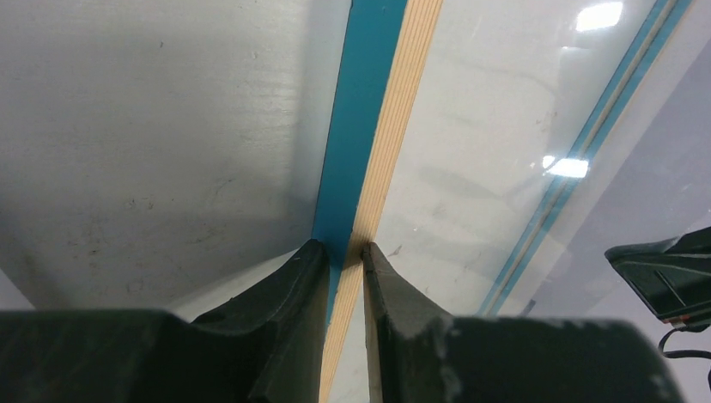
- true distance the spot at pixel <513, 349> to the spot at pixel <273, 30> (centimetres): 9.1
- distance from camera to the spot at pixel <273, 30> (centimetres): 9.4
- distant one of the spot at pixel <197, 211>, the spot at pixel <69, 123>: spot at pixel <197, 211>
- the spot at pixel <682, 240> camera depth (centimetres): 31.6
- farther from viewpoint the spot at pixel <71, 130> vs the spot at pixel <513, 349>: spot at pixel <71, 130>
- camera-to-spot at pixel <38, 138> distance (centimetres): 7.3
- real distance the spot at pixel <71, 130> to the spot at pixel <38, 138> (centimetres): 0.6
